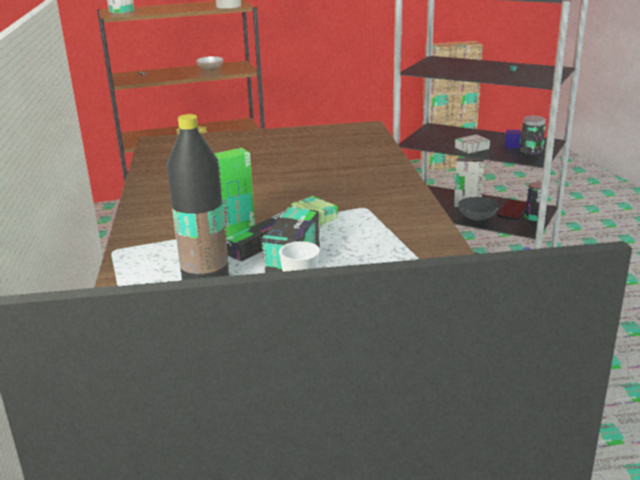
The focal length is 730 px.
The box near 288,233 has a depth from the camera of 134cm.
The surface at 517,153 has a depth from the camera of 239cm.
Checking the surface at 508,378 against the bottle near 197,204, the one with less depth is the surface at 508,378.
Straight-line distance, the bottle near 197,204 to the box near 288,233: 19cm.
Depth comparison of the surface at 114,473 and the surface at 575,221: the farther is the surface at 575,221.
The surface at 593,455 has a depth from the camera of 100cm.
The distance from the camera to the surface at 260,196 is 171cm.
